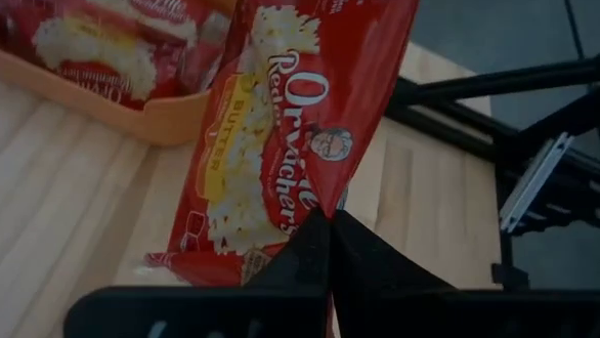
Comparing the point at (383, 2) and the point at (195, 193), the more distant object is the point at (195, 193).
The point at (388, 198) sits 43.0 centimeters from the camera.
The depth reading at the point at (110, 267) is 29.8 centimeters.
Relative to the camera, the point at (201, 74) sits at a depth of 33.2 centimeters.
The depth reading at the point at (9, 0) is 31.7 centimeters.
